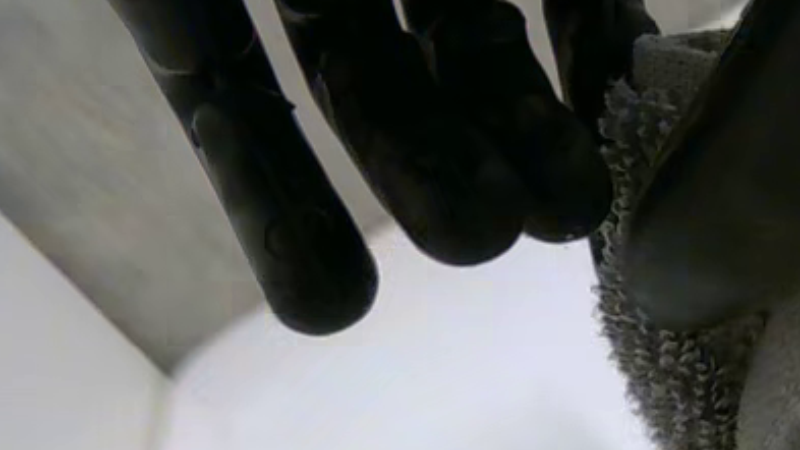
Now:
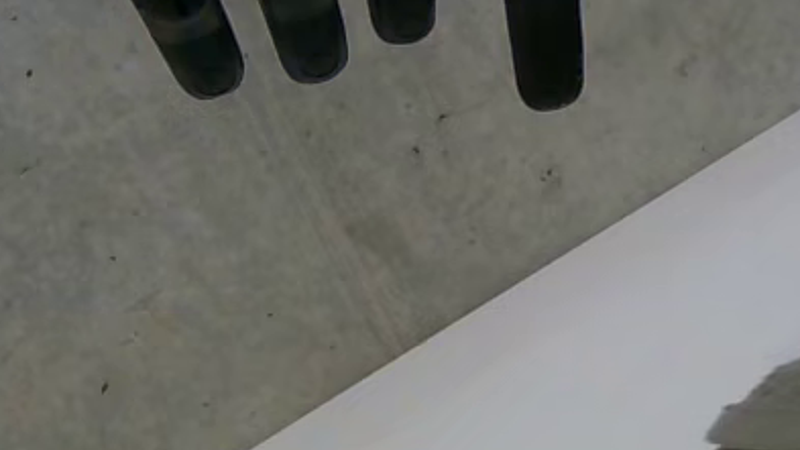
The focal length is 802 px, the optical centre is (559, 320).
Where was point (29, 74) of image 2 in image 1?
out of view
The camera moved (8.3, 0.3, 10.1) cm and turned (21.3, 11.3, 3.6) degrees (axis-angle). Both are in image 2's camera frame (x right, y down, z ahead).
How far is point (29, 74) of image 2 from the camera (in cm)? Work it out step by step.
In image 1: out of view, so can't triangulate
Estimated depth ≈ 55.4 cm
